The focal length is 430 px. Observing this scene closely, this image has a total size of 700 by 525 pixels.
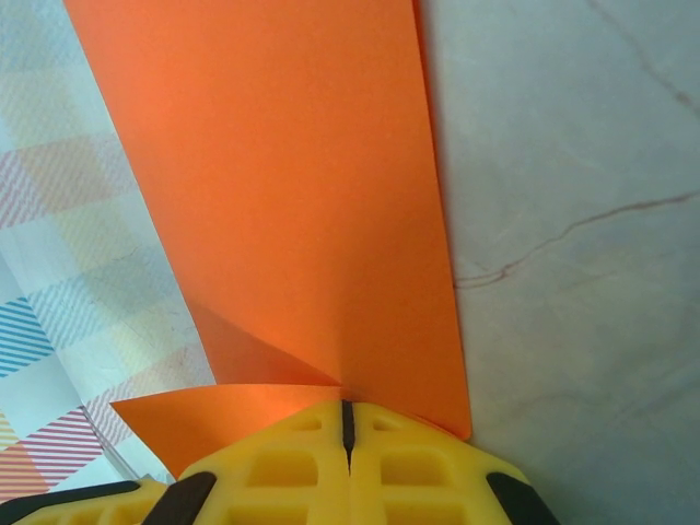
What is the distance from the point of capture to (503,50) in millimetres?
44

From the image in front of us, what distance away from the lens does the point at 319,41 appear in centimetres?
5.8

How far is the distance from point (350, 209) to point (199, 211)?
5.1 cm

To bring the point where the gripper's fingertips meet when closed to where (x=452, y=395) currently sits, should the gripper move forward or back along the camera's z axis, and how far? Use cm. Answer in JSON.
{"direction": "back", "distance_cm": 2.3}

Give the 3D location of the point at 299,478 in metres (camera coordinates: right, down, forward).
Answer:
(-0.008, 0.036, 0.071)

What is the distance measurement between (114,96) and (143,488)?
110mm

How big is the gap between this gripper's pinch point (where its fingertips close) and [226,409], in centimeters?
4.4

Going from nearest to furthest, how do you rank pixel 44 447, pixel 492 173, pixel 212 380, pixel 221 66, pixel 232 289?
pixel 492 173, pixel 221 66, pixel 232 289, pixel 212 380, pixel 44 447

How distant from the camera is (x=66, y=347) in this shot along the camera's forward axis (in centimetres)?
43.5

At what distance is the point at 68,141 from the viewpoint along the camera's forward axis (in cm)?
15.6

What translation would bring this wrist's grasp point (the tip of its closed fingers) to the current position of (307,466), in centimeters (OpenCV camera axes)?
(-0.8, -0.2, -2.3)

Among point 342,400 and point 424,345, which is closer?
point 424,345

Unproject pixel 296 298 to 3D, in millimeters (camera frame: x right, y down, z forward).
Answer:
(-10, 7, 89)

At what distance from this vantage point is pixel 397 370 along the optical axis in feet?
0.251

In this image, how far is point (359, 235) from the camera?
69 mm

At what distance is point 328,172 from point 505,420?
47 millimetres

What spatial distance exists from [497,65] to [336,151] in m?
0.027

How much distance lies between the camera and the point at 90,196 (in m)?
0.164

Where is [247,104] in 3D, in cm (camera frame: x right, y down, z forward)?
(-1.7, -2.8, 7.5)

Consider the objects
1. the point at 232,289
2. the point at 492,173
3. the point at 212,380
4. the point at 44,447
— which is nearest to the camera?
the point at 492,173

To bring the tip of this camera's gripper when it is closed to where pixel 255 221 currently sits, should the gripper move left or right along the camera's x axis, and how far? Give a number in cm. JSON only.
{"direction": "left", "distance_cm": 2.0}

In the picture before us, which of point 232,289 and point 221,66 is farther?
point 232,289

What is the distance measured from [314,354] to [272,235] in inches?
1.09

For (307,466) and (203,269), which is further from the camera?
(203,269)

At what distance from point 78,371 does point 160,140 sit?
447 millimetres

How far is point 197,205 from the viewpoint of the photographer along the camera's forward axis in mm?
103

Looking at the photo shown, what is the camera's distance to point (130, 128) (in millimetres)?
113
